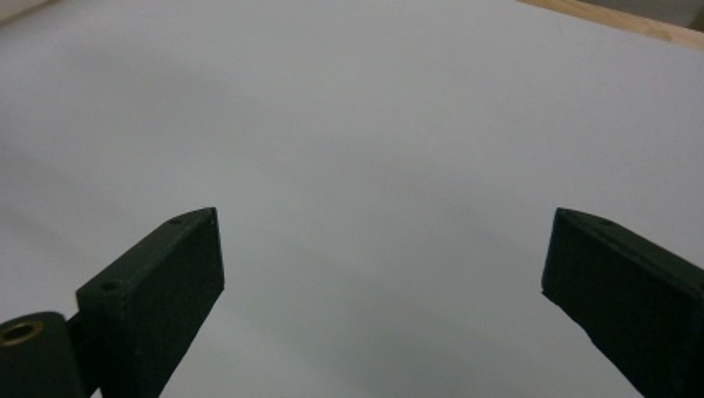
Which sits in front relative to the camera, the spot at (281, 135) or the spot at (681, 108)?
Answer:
spot at (281, 135)
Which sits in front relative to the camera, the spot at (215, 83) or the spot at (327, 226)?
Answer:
spot at (327, 226)
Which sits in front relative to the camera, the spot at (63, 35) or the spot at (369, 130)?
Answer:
spot at (369, 130)
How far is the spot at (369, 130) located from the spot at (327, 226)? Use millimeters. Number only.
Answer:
73
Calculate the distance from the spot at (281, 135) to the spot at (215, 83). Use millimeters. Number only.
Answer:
68
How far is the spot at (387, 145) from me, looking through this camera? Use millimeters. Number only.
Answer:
213
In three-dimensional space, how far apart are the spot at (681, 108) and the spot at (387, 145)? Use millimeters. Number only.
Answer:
215
